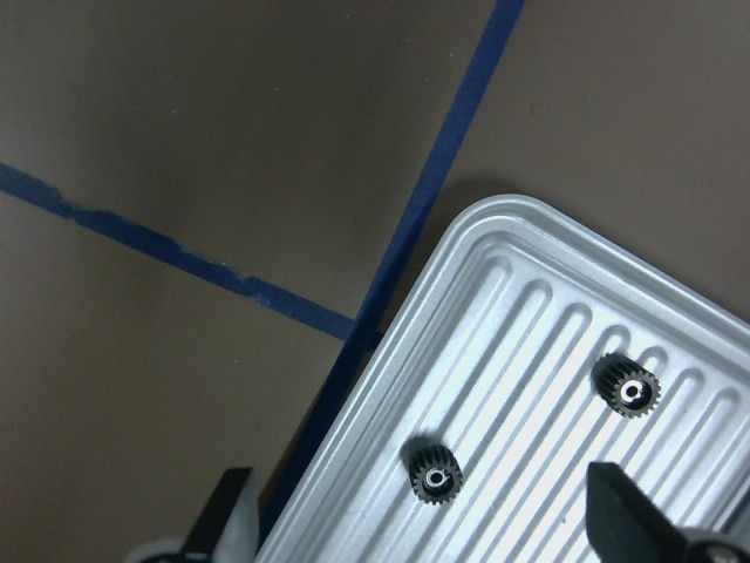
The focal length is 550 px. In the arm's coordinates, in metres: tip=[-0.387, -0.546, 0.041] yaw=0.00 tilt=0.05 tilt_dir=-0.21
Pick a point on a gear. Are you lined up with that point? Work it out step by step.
Gear: at (436, 475)
Spot straight below the gripper: (398, 398)
Gap right in the picture: about 0.015 m
Gap up in the picture: about -0.033 m
Picture right, in the arm's axes = (cos(yaw), sin(yaw)) = (cos(0.00), sin(0.00)) = (1.000, 0.000)
Picture up, in the arm's axes = (-sin(yaw), cos(yaw)) = (0.000, 1.000)
Move = gap right * picture right + gap up * picture up = 0.015 * (1.000, 0.000) + (-0.033) * (0.000, 1.000) = (0.015, -0.033) m
Target = tip + move = (-0.387, -0.546) + (0.015, -0.033) = (-0.372, -0.579) m
Distance to move = sqrt(0.015^2 + (-0.033)^2) = 0.036 m
Lined up (within 0.02 m)? 0.036 >= 0.02, so no
